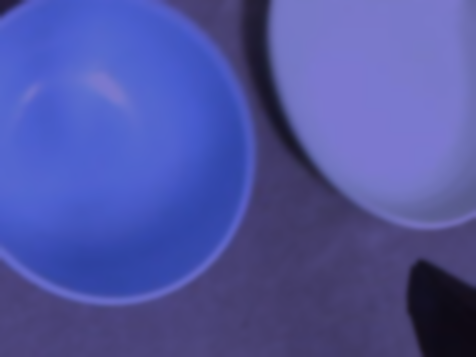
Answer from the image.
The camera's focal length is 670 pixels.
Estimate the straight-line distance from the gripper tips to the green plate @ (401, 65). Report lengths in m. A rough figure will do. 0.35
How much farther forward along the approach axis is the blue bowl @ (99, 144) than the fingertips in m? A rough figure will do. 0.20
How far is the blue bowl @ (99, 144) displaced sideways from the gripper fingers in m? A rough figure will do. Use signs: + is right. -0.03
